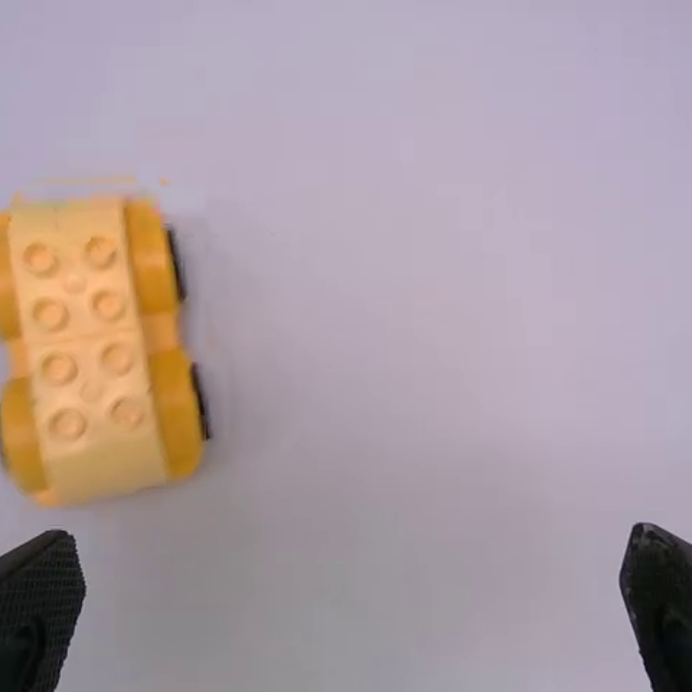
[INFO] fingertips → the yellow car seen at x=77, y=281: 117 mm.
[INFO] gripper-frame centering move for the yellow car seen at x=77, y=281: Left by 79 mm, then up by 20 mm.
